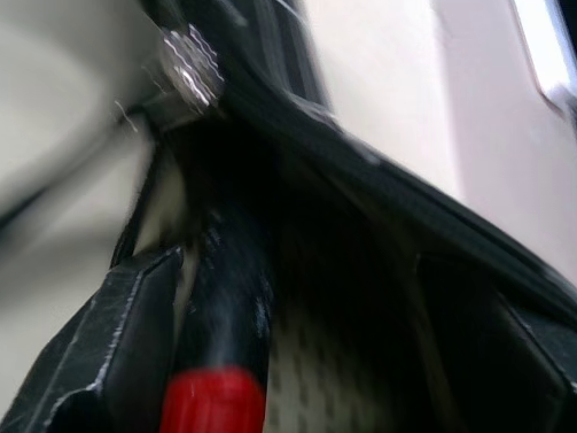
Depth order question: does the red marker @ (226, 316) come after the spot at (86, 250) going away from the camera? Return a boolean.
false

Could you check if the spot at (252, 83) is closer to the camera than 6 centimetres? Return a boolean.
false

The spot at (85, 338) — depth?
approximately 6 centimetres

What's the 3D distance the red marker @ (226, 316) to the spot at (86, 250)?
approximately 6 centimetres

